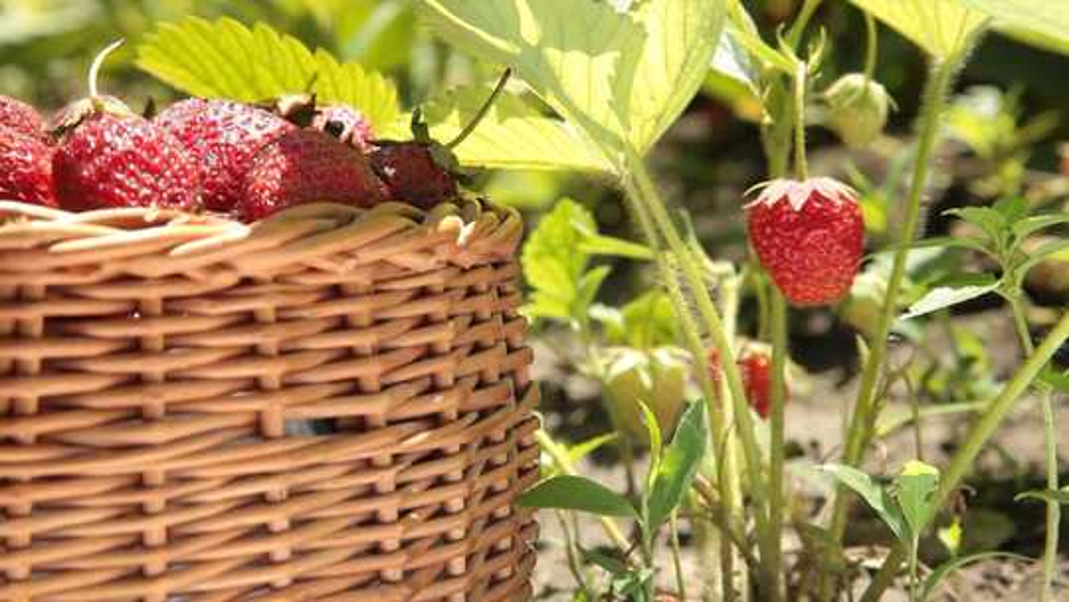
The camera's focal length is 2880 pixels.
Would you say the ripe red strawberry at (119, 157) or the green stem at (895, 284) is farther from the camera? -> The green stem
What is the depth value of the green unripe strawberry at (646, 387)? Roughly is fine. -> 0.80 m
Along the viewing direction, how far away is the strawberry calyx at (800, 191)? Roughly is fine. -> 0.70 m
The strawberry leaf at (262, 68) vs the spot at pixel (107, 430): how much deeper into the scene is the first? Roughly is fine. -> 0.15 m
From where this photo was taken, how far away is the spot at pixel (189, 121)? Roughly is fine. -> 0.65 m
